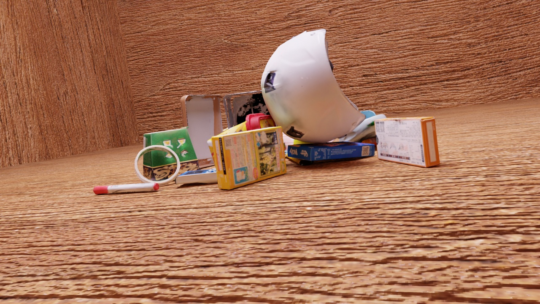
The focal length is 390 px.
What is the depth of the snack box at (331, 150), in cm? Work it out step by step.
Opposite edges: (287, 153), (375, 148)
Real span across the line of sight ≈ 17.7 cm
Apparent span = √((375 − 287)² + (153 − 148)²) = 88 px
Depth = focal length × real span ÷ apparent span = 390 × 17.7 ÷ 88 = 78.4 cm
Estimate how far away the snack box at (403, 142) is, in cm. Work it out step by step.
Opposite edges: (376, 141), (437, 141)
Real span across the line of sight ≈ 10.2 cm
Apparent span = 437 − 376 = 61 px
Depth = focal length × real span ÷ apparent span = 390 × 10.2 ÷ 61 = 65.2 cm
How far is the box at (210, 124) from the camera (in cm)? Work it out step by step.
Opposite edges: (181, 113), (269, 113)
Real span across the line of sight ≈ 22.5 cm
Apparent span = 269 − 181 = 88 px
Depth = focal length × real span ÷ apparent span = 390 × 22.5 ÷ 88 = 99.7 cm
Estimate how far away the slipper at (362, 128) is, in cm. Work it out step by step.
Opposite edges: (339, 140), (385, 116)
Real span across the line of sight ≈ 13.1 cm
Apparent span = √((385 − 339)² + (140 − 116)²) = 52 px
Depth = focal length × real span ÷ apparent span = 390 × 13.1 ÷ 52 = 98.2 cm
